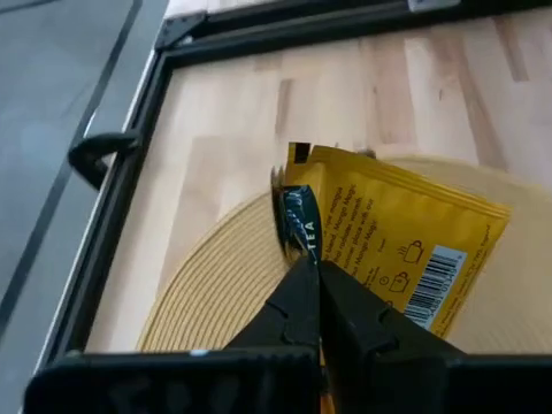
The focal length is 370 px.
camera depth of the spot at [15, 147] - 1920 millimeters
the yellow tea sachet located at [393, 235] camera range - 112 millimeters
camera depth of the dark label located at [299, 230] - 105 millimeters
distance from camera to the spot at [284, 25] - 423 millimeters
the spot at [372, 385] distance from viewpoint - 59 millimeters
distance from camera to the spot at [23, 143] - 1919 millimeters
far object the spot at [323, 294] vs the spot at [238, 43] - The spot at [238, 43]
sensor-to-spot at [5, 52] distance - 2453 millimeters
